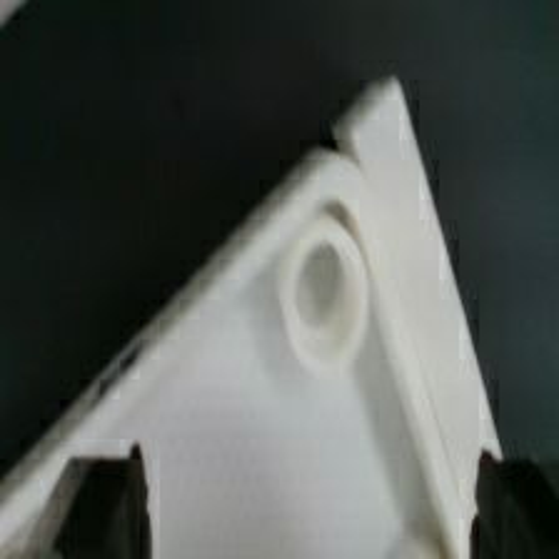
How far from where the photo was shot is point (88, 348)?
0.562 ft

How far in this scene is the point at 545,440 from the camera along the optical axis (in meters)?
0.21

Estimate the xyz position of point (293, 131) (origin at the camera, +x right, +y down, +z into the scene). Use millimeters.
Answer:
(4, -35, 172)

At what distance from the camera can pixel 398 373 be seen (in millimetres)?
171

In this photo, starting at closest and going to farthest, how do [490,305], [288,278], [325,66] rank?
[288,278] → [325,66] → [490,305]

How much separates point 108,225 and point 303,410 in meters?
0.10

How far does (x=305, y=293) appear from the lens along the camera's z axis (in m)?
0.18

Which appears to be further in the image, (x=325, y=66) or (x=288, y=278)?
(x=325, y=66)

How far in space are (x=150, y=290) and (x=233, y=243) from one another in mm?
39

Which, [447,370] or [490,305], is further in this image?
[490,305]

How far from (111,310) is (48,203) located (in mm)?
35

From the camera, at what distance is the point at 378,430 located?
19.0 cm

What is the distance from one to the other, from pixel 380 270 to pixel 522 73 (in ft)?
0.30

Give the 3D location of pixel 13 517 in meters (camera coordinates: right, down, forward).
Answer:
(-0.105, 0.053, 0.153)

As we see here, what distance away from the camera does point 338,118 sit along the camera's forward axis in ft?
0.57

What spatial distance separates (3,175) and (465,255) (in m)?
0.20

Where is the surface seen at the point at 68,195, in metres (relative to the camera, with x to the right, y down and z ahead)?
(-0.089, -0.018, 0.164)

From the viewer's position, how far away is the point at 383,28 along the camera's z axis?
17.2cm

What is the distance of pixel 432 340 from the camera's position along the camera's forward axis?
0.528 ft

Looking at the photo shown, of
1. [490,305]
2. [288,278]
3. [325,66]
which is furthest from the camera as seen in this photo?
[490,305]

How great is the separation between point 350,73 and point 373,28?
1.4 centimetres

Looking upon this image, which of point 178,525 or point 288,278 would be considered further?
point 178,525

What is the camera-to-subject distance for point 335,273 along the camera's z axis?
0.17 meters
